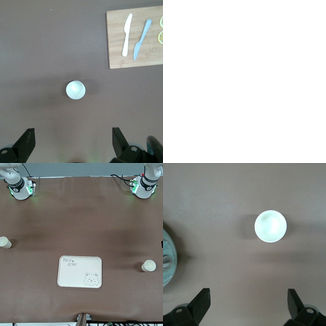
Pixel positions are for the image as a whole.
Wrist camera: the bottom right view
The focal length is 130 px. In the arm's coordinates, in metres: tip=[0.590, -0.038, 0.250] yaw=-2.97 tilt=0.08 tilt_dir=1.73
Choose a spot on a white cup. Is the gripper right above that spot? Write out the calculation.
White cup: pixel (270, 226)
Spot straight below the gripper: (253, 252)
Error right in the image ≈ 0.052 m
Error up in the image ≈ 0.077 m
Image right, in the arm's axes = (cos(yaw), sin(yaw)) = (cos(-2.97), sin(-2.97)) = (-0.985, -0.171)
Image up, in the arm's axes = (-sin(yaw), cos(yaw)) = (0.171, -0.985)
Move = error right × image right + error up × image up = 0.052 × (-0.985, -0.171) + 0.077 × (0.171, -0.985) = (-0.038, -0.085) m
Target = tip + move = (0.590, -0.038) + (-0.038, -0.085) = (0.552, -0.123) m
Distance to move = √((-0.038)² + (-0.085)²) = 0.093 m
Lined up (within 0.02 m)? 0.093 ≥ 0.02, so no
